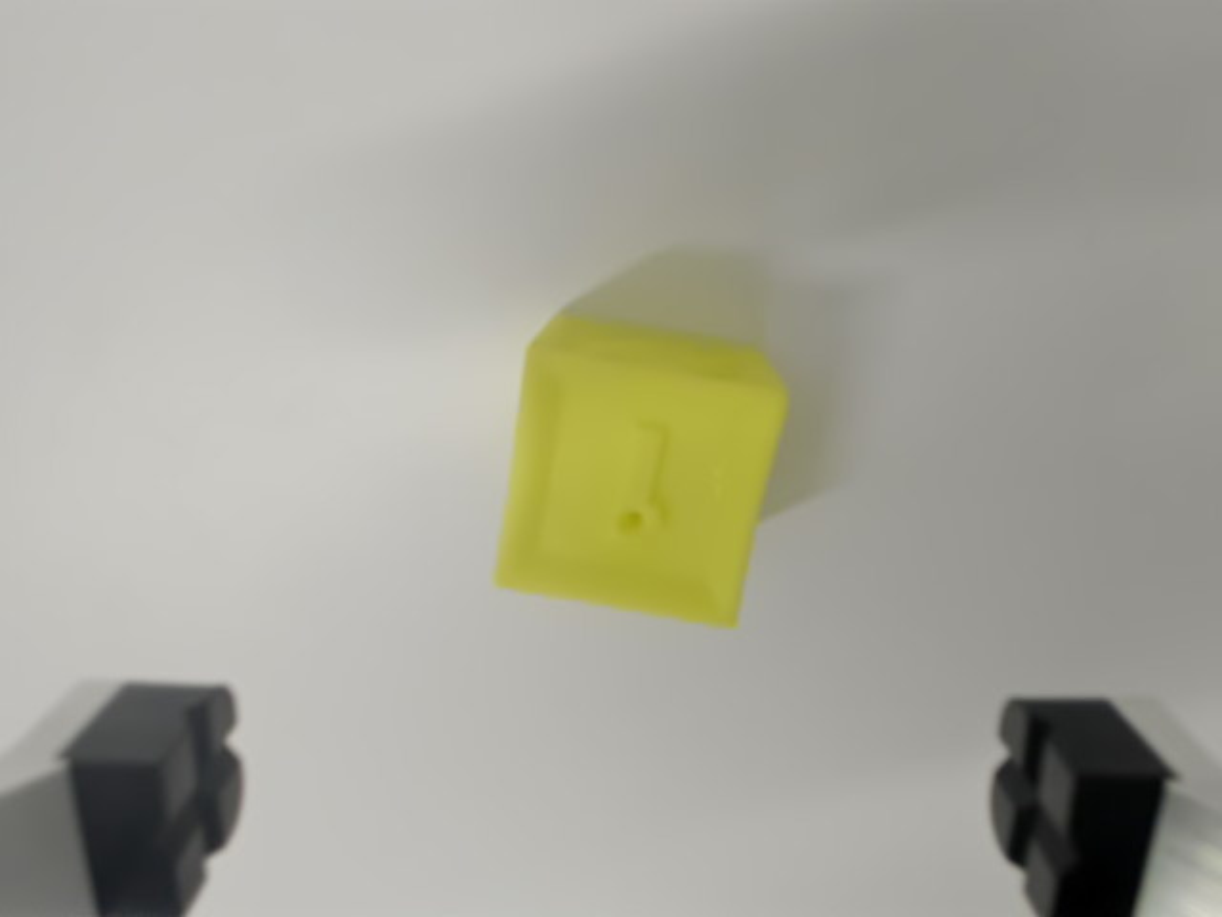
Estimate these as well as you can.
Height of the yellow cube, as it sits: 5.2 cm.
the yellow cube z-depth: 20.1 cm.
